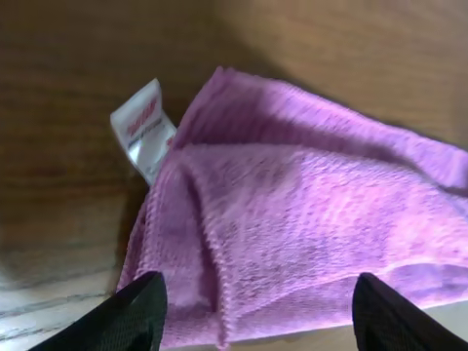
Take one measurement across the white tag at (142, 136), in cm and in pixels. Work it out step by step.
True span ≈ 2.1 cm
Endpoints: (123, 148), (171, 121)
Span in the image = sqrt((171 - 123)^2 + (148 - 121)^2) = 55 px
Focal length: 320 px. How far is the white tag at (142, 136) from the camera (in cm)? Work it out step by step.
Distance = focal length * true span / span in the image = 320 * 2.1 / 55 = 12.2 cm
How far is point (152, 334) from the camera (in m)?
0.09
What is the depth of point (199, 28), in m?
0.13
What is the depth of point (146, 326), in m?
0.08
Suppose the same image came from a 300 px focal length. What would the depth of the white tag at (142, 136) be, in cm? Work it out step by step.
Distance = focal length * true span / span in the image = 300 * 2.1 / 55 = 11.5 cm
